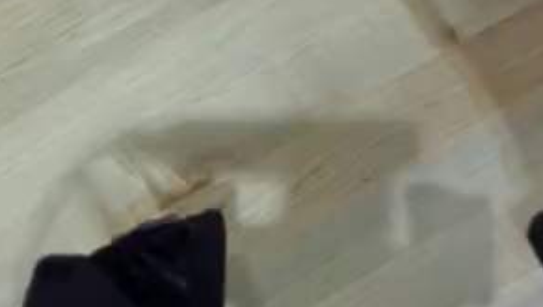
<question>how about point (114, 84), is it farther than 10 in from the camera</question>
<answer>yep</answer>
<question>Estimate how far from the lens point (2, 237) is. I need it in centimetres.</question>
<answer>39 cm</answer>
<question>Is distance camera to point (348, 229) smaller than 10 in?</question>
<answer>nope</answer>
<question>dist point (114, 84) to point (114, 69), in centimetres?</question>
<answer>1 cm</answer>
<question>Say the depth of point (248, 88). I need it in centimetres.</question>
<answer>40 cm</answer>
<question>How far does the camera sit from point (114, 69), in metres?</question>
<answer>0.40 m</answer>
